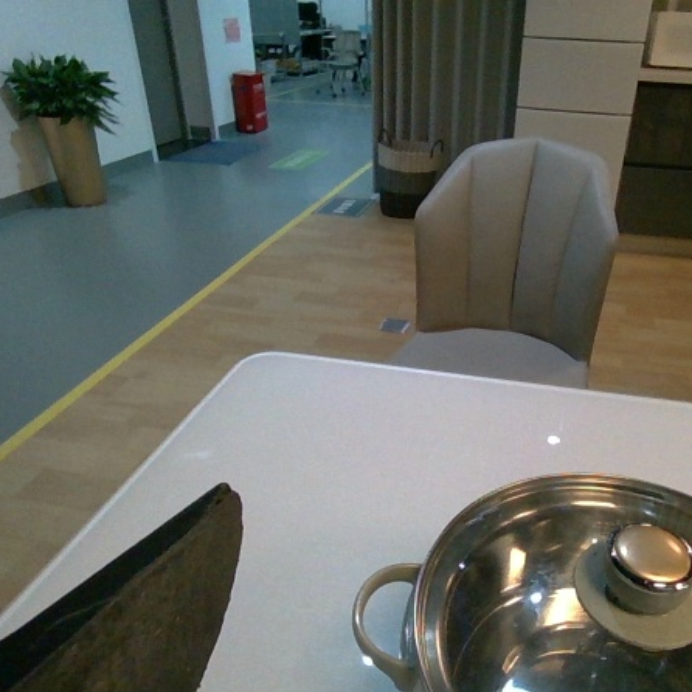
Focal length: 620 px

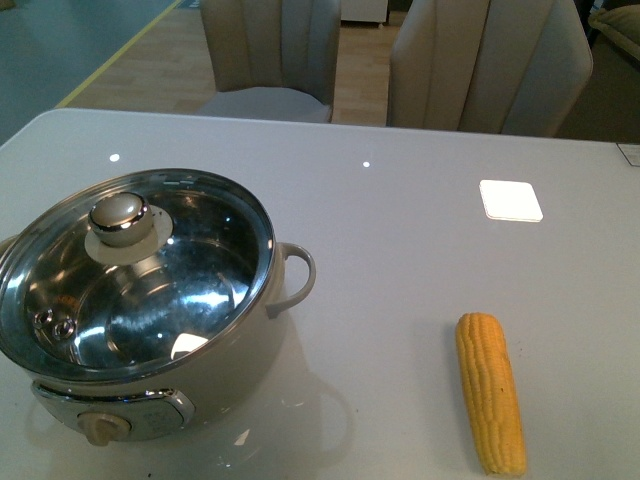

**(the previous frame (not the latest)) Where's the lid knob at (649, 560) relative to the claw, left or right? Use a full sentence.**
The lid knob at (649, 560) is positioned to the gripper's right.

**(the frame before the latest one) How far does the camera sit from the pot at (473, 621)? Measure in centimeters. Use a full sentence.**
The pot at (473, 621) is at a depth of 38.3 centimetres.

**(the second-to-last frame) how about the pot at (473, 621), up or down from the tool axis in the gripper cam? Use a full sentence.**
Aiming the end effector at the pot at (473, 621) requires, in the camera image, a move down.

